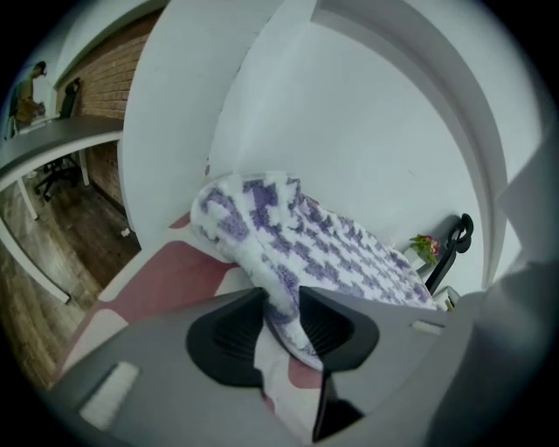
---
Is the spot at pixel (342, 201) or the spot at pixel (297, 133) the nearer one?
the spot at pixel (297, 133)
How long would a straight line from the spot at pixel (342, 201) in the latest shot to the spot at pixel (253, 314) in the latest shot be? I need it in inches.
18.9 in
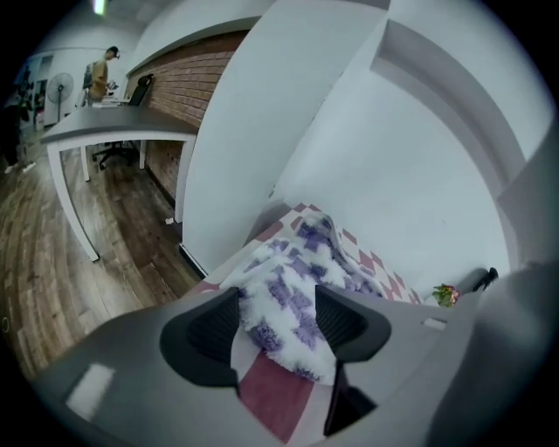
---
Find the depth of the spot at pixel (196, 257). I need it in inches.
28.1 in
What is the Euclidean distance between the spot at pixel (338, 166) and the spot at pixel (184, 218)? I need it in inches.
31.3 in
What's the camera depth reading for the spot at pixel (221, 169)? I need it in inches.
16.8 in
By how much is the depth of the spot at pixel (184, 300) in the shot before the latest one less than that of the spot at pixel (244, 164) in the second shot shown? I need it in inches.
12.1 in
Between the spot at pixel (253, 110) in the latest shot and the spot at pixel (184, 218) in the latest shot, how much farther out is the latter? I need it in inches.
13.0 in
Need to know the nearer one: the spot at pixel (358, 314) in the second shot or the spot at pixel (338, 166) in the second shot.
the spot at pixel (358, 314) in the second shot
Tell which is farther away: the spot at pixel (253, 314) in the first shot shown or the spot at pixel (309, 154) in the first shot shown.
the spot at pixel (309, 154) in the first shot shown
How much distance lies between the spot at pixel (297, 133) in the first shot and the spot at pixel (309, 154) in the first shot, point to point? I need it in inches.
3.2 in
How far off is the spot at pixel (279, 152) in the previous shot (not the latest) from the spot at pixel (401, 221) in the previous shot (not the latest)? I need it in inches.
23.2 in
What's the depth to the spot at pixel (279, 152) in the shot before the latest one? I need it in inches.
16.0 in
